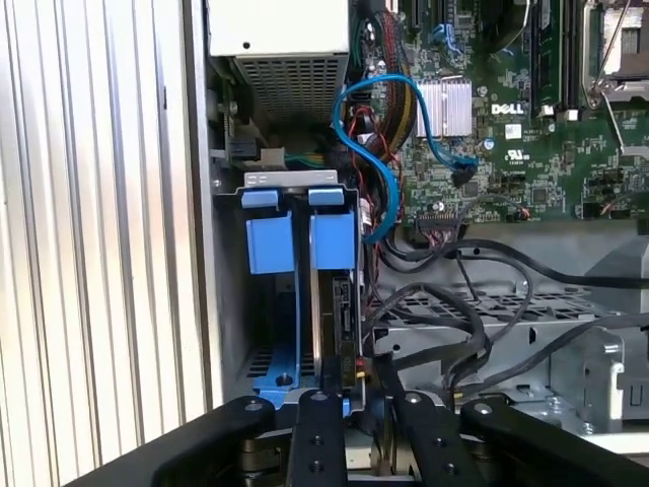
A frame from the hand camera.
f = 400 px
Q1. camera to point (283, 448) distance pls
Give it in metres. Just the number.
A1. 0.097

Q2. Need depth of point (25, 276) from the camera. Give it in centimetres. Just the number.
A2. 33.9

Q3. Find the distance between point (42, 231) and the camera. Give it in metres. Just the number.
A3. 0.337

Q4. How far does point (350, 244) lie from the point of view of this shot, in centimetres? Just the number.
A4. 19.3

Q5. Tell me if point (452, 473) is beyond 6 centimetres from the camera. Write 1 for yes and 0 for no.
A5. 1

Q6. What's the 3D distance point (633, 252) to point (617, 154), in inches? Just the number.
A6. 4.4

